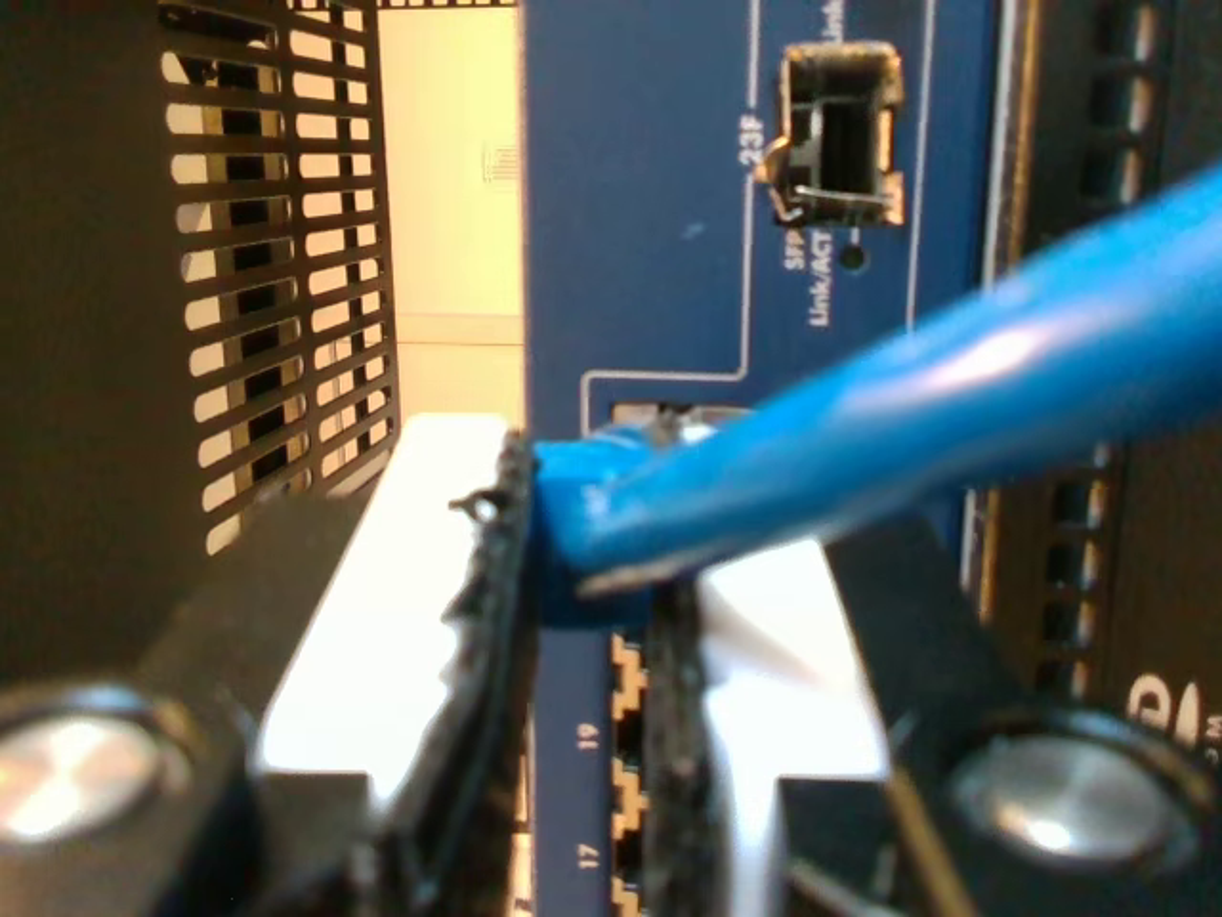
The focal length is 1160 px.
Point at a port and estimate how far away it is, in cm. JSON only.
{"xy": [829, 172], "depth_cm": 10.7}
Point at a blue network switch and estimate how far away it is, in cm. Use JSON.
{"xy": [673, 295], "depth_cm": 11.3}
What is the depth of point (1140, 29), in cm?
9.2
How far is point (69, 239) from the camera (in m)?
0.290
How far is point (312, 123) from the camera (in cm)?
43.0
